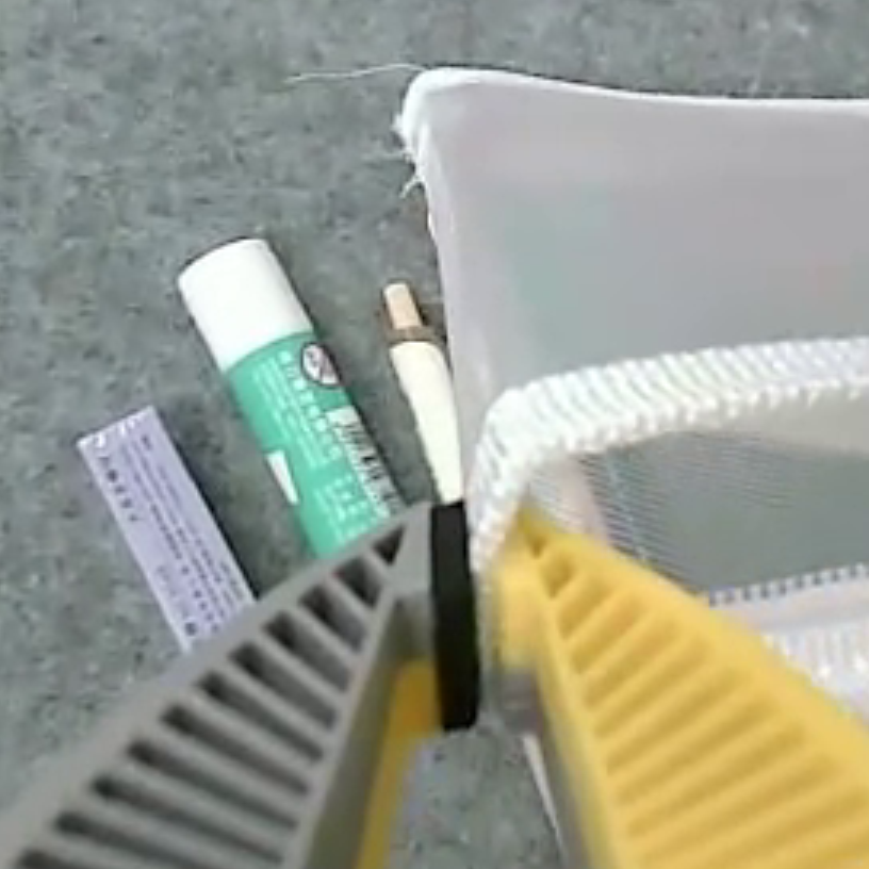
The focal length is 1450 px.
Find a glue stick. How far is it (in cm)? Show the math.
Pixel: (295, 410)
Endpoints: (244, 417), (332, 371)
Span in the image = √((332 - 244)² + (417 - 371)²) = 99 px
True span ≈ 1.9 cm
Depth = focal length × true span / span in the image = 1450 × 1.9 / 99 = 27.8 cm
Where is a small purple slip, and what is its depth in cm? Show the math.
Pixel: (167, 531)
Endpoints: (129, 545), (206, 505)
Span in the image = √((206 - 129)² + (545 - 505)²) = 87 px
True span ≈ 1.5 cm
Depth = focal length × true span / span in the image = 1450 × 1.5 / 87 = 25.0 cm
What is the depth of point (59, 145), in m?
0.297
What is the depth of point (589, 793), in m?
0.094
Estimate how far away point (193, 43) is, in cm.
31.0
